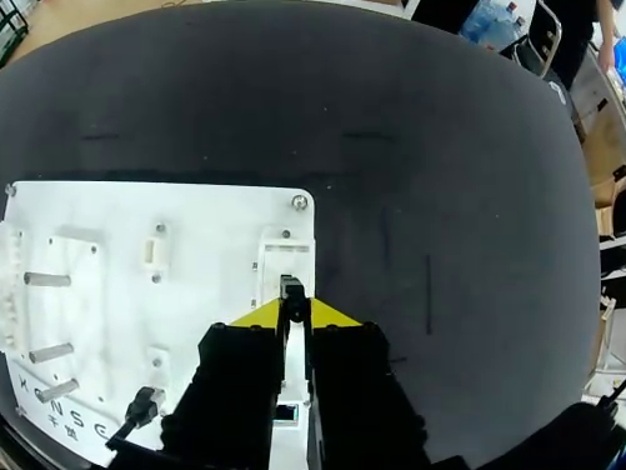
Input: What distance is the raised white socket block at pixel x=286, y=250 from the camera at?
(A) 72 mm (B) 238 mm (C) 131 mm
Output: (C) 131 mm
Input: What distance is point x=527, y=164 from the camera at?
(A) 418 mm (B) 95 mm (C) 200 mm
Output: (C) 200 mm
Input: What distance is point x=529, y=245 from the camera at?
(A) 1773 mm (B) 833 mm (C) 391 mm (D) 184 mm
Output: (D) 184 mm
Input: What distance is the small black USB connector at pixel x=293, y=288 from the camera at?
(A) 125 mm (B) 57 mm
Output: (A) 125 mm
Input: What distance is point x=515, y=76 from the camera at?
(A) 1059 mm (B) 490 mm (C) 227 mm
Output: (C) 227 mm
Input: What distance is point x=139, y=48 from the camera at?
(A) 168 mm (B) 267 mm
Output: (A) 168 mm
Input: Camera distance of point x=266, y=273?
(A) 43 mm (B) 74 mm (C) 25 mm (D) 130 mm
Output: (D) 130 mm
Input: Where along the depth axis is point x=459, y=283, counting from the camera?
(A) 298 mm (B) 168 mm
Output: (B) 168 mm
